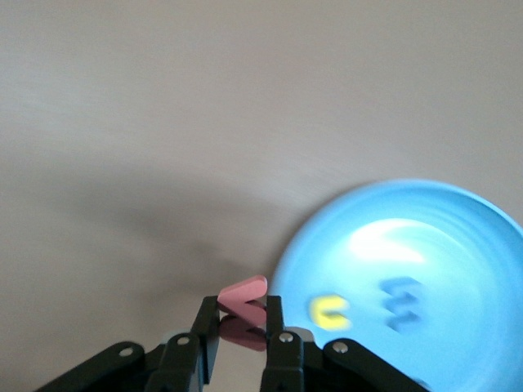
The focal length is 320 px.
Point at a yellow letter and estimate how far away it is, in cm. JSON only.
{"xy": [328, 313], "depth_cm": 23.5}
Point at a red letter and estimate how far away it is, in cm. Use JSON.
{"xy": [242, 304], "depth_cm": 14.1}
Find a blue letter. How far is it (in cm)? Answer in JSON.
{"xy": [400, 296], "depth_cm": 23.4}
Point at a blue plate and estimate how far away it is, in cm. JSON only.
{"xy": [409, 245], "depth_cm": 23.7}
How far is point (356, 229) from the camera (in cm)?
23.5
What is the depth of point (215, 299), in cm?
15.3
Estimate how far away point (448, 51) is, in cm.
24.3
